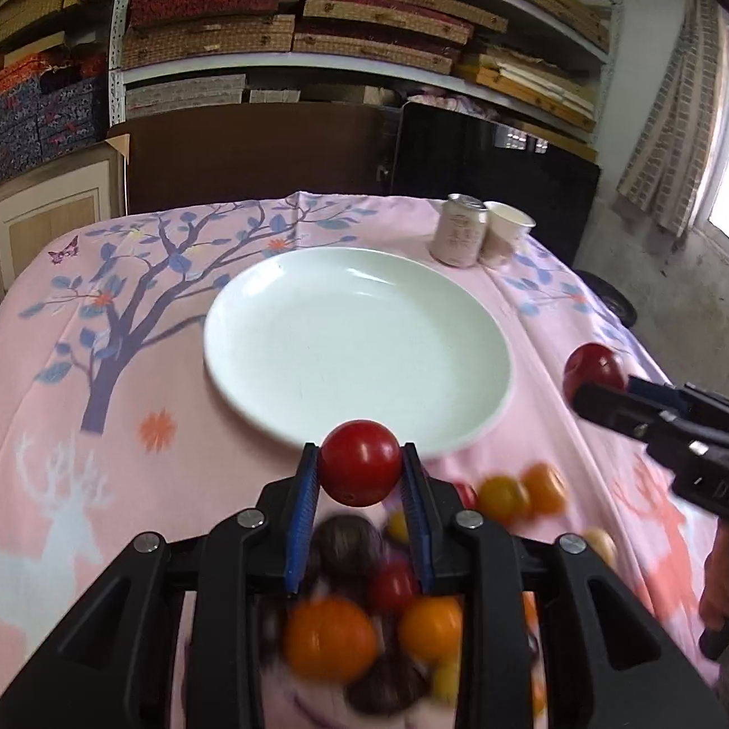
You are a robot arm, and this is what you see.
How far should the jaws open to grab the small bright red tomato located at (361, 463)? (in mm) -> 28 millimetres
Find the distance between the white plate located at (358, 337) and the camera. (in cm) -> 30.7 centimetres
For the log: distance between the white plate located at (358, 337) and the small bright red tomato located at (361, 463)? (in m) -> 0.210 metres
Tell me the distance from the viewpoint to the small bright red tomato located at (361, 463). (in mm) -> 106 millimetres
